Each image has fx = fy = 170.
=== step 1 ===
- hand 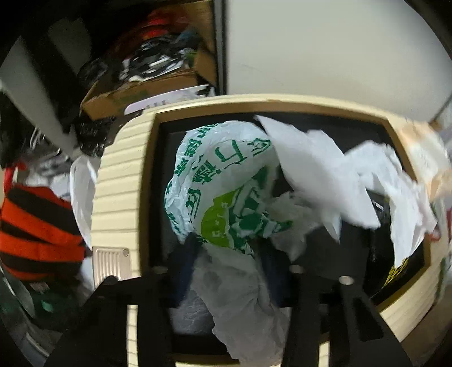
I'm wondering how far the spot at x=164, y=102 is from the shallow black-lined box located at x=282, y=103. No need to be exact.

~0.30 metres.

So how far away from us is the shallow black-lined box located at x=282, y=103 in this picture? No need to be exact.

~0.15 metres.

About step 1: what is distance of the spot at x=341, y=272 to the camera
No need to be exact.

~0.12 metres.

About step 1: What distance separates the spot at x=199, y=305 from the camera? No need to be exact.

~0.11 metres.

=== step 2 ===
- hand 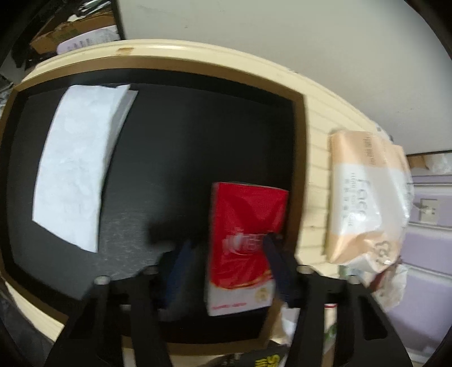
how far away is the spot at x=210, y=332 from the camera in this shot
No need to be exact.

~0.12 metres.

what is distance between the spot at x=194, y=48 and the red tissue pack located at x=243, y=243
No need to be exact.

~0.16 metres.

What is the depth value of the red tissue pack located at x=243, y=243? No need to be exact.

~0.11 metres.

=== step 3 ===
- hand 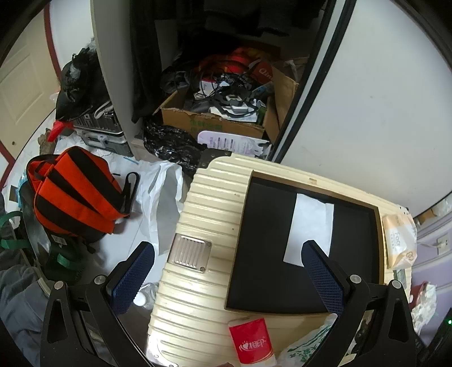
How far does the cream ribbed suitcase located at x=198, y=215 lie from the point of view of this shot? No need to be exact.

~0.29 metres.

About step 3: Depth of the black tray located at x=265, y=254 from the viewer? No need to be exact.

~0.25 metres.

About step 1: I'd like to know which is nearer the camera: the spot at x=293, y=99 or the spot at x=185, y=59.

The spot at x=293, y=99.

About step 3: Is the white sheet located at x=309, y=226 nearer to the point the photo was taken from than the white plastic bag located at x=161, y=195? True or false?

True.

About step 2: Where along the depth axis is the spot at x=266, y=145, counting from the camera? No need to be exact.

~0.13 metres.

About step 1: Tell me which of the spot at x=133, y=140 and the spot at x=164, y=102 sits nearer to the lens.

The spot at x=133, y=140.

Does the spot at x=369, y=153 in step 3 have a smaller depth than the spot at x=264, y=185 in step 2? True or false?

False.

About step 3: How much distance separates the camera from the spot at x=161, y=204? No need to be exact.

~0.33 metres.

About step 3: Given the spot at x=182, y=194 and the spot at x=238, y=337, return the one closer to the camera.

The spot at x=238, y=337.

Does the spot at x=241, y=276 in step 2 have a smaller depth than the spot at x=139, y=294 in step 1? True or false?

False.

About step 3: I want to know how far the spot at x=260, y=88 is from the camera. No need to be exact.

~0.51 metres.

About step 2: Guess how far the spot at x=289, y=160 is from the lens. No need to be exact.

~0.13 metres.

